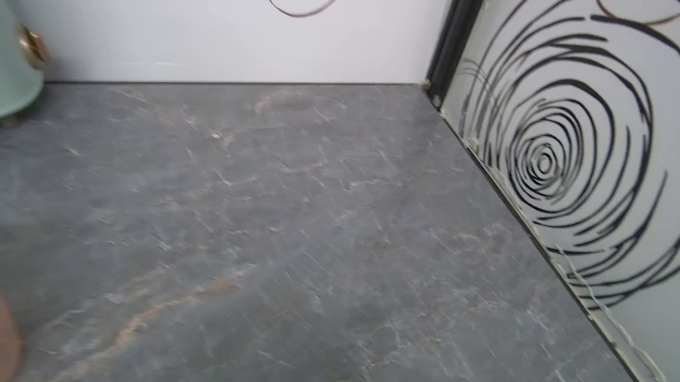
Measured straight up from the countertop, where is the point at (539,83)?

about 7.6 cm

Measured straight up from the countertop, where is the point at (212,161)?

about 0.0 cm

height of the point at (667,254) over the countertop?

about 4.7 cm

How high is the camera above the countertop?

about 22.7 cm

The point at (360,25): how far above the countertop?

about 5.7 cm

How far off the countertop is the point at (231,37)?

about 3.5 cm

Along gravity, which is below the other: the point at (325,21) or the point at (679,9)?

the point at (325,21)

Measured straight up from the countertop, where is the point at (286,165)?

about 0.0 cm

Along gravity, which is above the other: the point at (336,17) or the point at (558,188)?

the point at (336,17)

